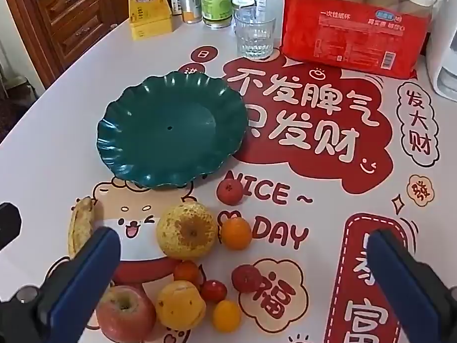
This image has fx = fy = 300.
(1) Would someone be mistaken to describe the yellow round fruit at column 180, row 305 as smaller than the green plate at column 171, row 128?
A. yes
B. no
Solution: B. no
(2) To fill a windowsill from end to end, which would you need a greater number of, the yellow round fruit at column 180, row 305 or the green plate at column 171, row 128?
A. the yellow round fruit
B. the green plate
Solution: A. the yellow round fruit
